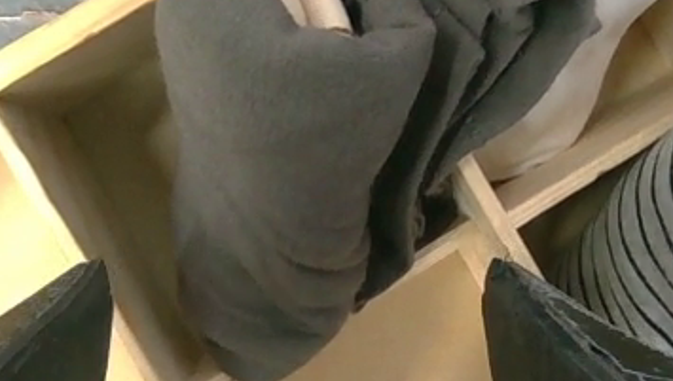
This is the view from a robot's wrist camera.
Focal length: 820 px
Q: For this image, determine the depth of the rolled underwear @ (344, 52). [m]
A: ~0.113 metres.
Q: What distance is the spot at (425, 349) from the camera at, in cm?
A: ~21.6 centimetres.
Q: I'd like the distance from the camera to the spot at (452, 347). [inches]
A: ~8.5 inches.
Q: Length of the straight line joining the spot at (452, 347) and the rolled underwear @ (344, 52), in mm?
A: ~123 millimetres.
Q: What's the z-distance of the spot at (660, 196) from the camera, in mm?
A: ~160 millimetres.
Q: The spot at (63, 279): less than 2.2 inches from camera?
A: No.
